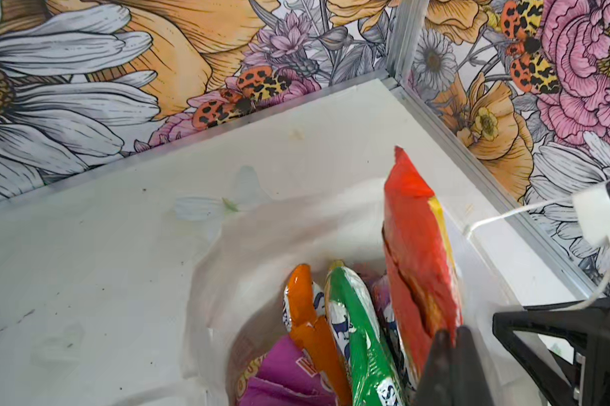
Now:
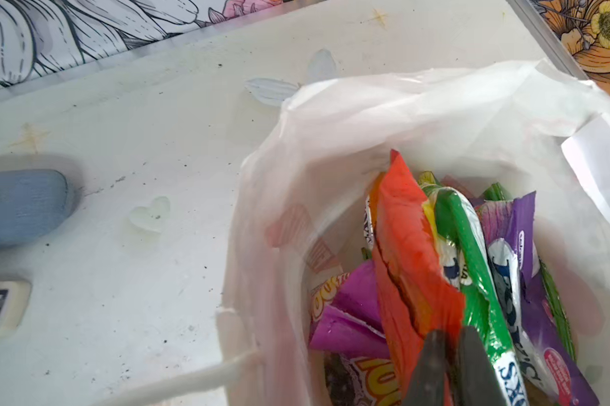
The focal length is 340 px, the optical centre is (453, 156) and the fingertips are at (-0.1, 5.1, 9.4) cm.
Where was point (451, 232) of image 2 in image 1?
[340, 297]
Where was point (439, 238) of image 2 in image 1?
[332, 302]
